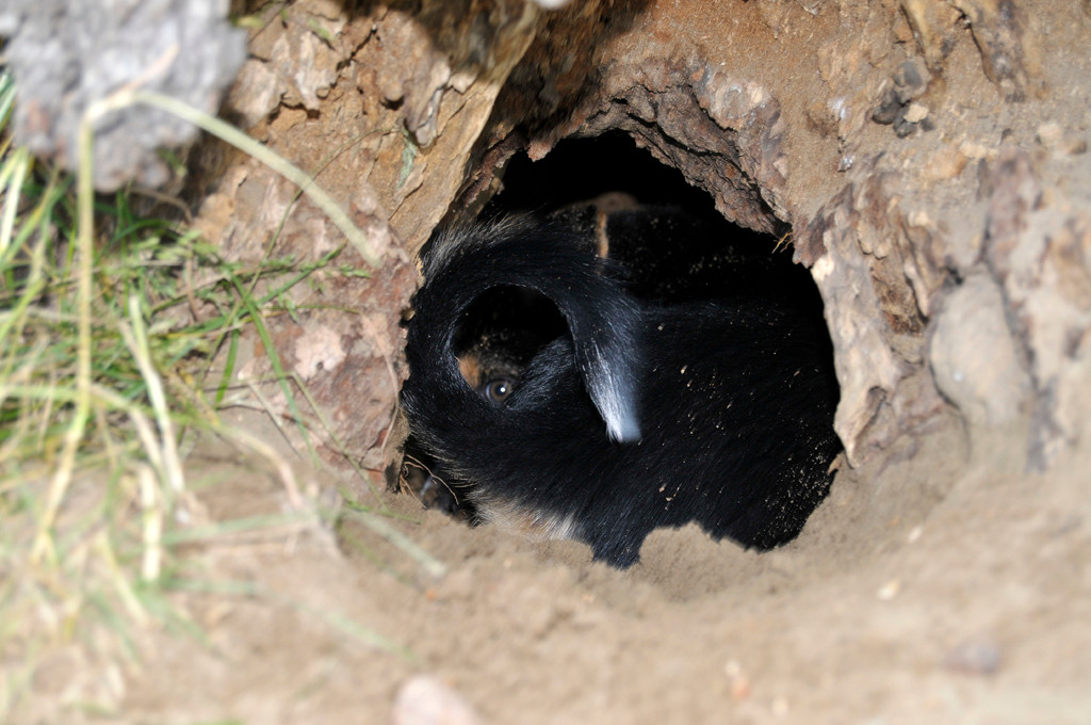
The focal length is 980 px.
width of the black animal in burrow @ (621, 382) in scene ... 25.0 centimetres
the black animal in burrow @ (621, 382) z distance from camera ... 54.7 centimetres
